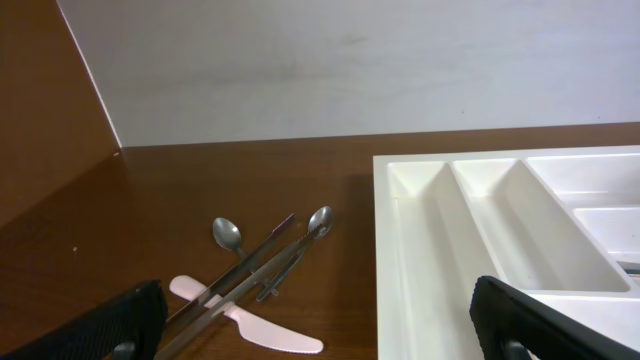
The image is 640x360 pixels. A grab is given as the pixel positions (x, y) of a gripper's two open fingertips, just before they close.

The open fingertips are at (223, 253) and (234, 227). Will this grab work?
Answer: Yes

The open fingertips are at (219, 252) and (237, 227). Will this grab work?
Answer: Yes

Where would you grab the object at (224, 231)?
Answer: [[218, 258], [236, 222]]

